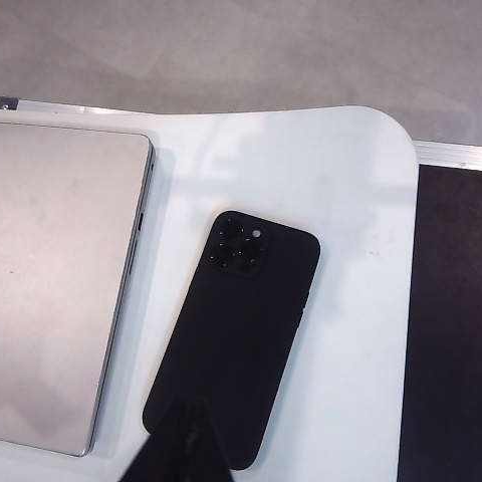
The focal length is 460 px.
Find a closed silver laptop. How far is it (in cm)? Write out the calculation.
Pixel: (18, 281)
Endpoints: (5, 440), (31, 126)
Apparent size = sqrt((31 - 5)^2 + (440 - 126)^2) = 315 px
True size ≈ 22.9 cm
Depth = focal length * true size / apparent size = 460 * 22.9 / 315 = 33.4 cm
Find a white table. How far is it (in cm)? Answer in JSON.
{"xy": [348, 200], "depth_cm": 33.0}
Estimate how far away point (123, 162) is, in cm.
34.1
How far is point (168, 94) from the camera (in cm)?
115.4
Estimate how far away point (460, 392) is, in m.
0.430
